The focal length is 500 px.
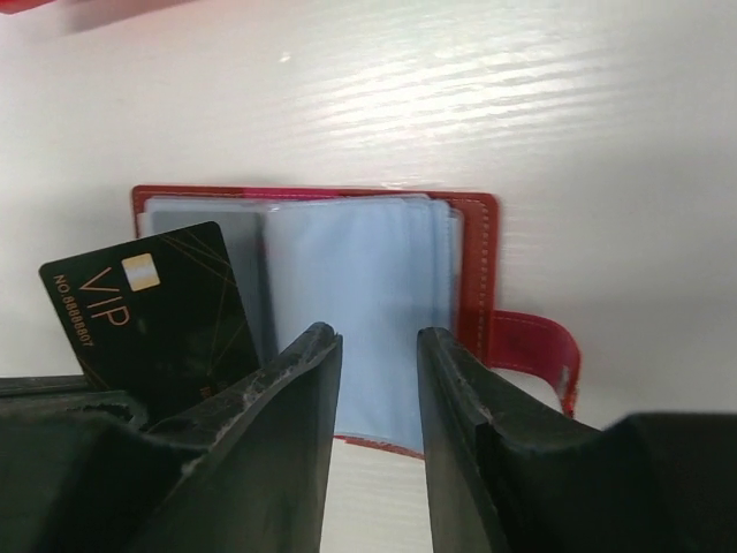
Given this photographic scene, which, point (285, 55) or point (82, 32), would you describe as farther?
point (82, 32)

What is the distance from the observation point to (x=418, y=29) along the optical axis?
0.534ft

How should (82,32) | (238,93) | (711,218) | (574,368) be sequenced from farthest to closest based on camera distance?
(82,32) > (238,93) > (574,368) > (711,218)

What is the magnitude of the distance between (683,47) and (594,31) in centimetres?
2.5

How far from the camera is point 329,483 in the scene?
22.1cm

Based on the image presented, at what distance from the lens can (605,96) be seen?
0.15 metres

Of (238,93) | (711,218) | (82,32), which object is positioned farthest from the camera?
(82,32)

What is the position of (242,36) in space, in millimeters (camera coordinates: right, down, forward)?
(-47, -90, 187)

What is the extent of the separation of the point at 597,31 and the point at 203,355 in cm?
16.4

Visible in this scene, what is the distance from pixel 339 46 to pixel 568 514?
0.546 feet

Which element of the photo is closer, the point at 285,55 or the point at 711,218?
the point at 711,218

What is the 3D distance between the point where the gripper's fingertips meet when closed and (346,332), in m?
0.04

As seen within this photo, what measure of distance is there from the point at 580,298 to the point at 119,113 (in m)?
0.20

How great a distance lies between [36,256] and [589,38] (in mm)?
267

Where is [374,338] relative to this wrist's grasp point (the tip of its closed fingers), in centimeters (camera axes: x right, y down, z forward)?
(0.0, 0.5, 3.6)

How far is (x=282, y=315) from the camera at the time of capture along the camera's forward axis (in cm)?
20.0

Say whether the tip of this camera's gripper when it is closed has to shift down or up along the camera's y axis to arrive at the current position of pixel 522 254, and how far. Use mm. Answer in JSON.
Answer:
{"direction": "up", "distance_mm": 25}

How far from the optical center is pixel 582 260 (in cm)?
16.0

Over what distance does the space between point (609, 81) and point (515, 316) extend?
0.08 m

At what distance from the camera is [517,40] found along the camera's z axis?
0.15m

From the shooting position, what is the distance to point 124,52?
0.21 m

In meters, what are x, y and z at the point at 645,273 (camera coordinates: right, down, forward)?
(0.088, -0.001, 0.154)

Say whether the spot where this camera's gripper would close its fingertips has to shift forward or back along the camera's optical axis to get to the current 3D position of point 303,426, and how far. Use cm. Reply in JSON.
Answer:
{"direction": "back", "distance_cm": 4.6}

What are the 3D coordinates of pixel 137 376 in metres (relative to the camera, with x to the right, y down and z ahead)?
(-0.078, 0.034, 0.169)

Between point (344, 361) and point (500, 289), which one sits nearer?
point (500, 289)

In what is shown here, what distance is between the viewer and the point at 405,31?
0.16 metres

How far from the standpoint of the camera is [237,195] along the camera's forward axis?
0.20m
